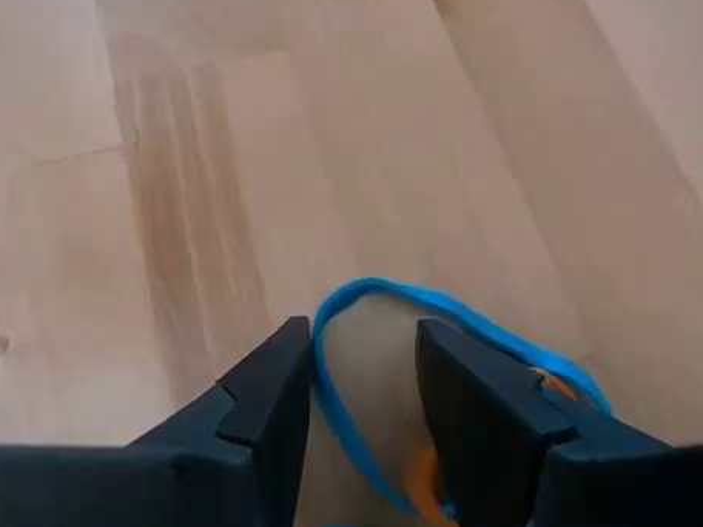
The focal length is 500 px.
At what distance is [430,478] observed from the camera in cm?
10.2

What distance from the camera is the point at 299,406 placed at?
84 millimetres

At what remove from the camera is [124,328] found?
4.09 inches

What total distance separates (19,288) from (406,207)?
90 mm

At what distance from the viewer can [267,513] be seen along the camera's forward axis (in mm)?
62

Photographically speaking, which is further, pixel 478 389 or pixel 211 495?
pixel 478 389

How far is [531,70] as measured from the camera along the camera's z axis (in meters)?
0.143

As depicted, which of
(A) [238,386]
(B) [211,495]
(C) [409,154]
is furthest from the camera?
(C) [409,154]

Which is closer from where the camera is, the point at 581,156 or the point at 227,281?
the point at 227,281

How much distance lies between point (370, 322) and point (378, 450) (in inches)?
1.06

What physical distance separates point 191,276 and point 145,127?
41 millimetres

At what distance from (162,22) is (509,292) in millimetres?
114

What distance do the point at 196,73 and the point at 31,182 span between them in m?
0.049

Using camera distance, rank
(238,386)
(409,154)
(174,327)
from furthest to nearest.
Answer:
(409,154), (174,327), (238,386)

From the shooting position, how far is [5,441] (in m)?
0.094

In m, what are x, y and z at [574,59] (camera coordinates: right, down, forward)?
(0.063, -0.058, 0.146)

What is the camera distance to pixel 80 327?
103 mm

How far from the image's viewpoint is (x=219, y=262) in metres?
0.112

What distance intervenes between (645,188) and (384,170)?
69mm

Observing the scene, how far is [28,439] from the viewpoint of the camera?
0.310 ft

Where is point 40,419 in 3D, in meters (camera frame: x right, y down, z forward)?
(-0.063, 0.032, 0.096)

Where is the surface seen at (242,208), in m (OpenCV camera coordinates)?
(-0.026, -0.013, 0.117)

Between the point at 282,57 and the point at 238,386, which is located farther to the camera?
the point at 282,57
